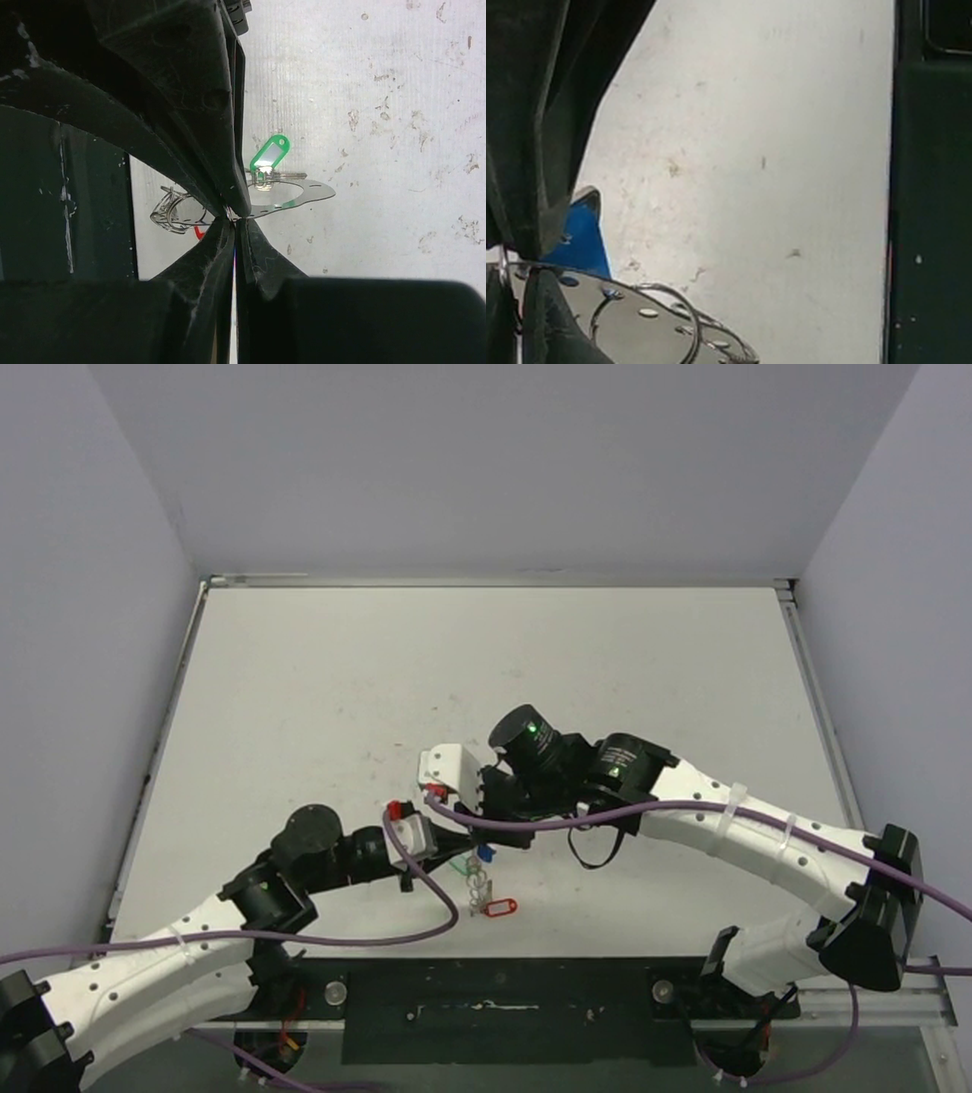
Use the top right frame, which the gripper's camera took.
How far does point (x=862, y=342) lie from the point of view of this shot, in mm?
Estimated at 326 mm.
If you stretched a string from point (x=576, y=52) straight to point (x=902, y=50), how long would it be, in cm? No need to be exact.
They're about 34 cm apart.
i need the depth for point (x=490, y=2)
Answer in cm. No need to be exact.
The depth is 8 cm.
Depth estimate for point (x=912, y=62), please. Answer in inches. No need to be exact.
Depth: 16 in.
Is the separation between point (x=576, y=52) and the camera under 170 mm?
yes
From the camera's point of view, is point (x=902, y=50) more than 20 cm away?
yes
